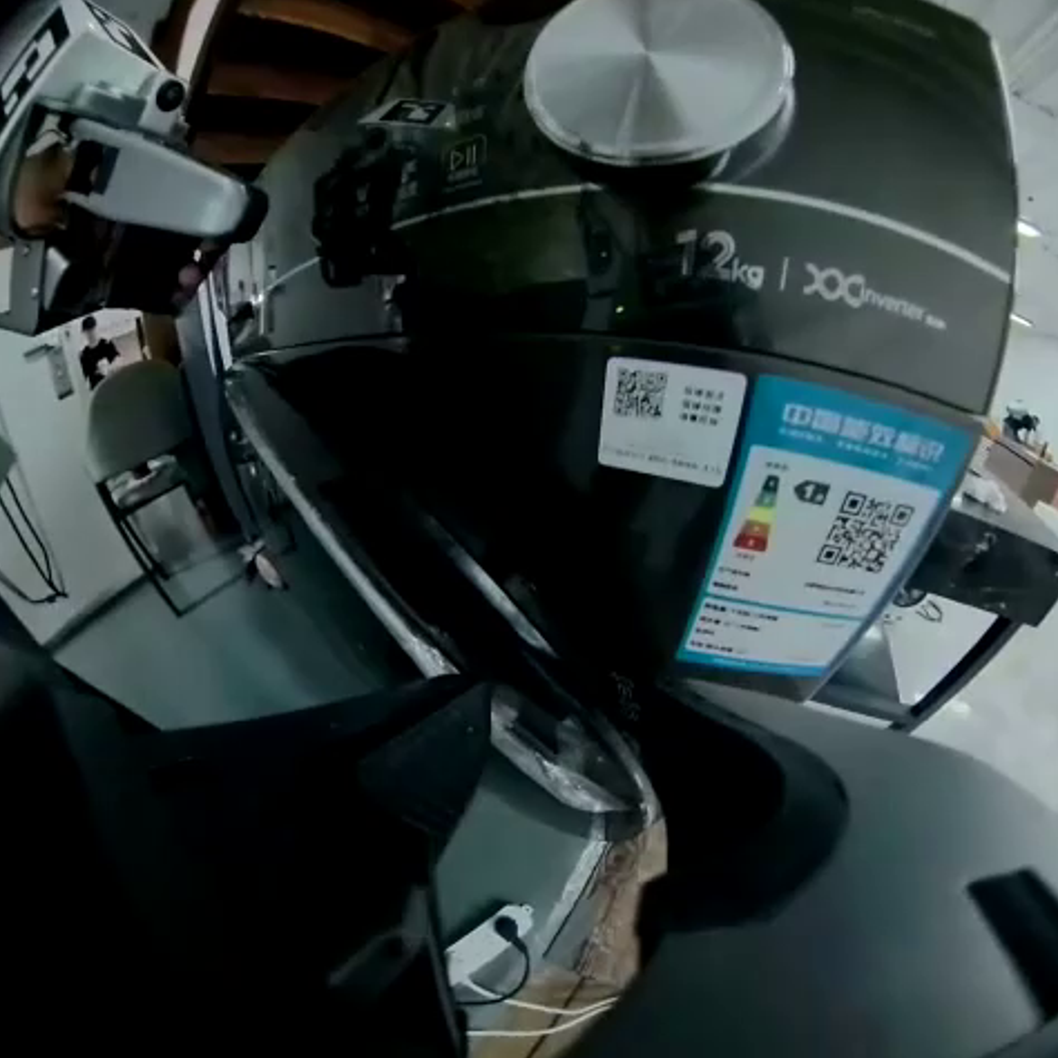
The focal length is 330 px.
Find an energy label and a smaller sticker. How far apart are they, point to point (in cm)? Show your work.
Energy label: at (826, 527), depth ≈ 8.5 cm
Smaller sticker: at (670, 420), depth ≈ 8.8 cm
Difference in the image plane ≈ 5.6 cm
Depth difference = 8.8 - 8.5 = 0.3 cm
Total distance = √(difference in the image plane² + depth difference²) = √(5.6² + 0.3²) = 5.6 cm
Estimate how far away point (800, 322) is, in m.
0.072
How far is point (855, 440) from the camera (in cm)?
7.3
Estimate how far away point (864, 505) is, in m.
0.078
